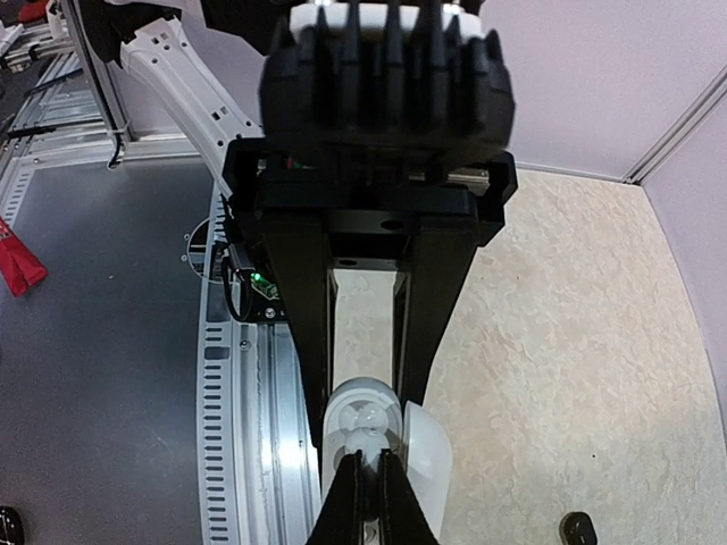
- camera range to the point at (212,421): 0.369m
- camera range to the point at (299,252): 0.114m
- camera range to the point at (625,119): 0.575m
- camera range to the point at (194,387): 0.381m
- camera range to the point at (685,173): 0.589m
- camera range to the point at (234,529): 0.321m
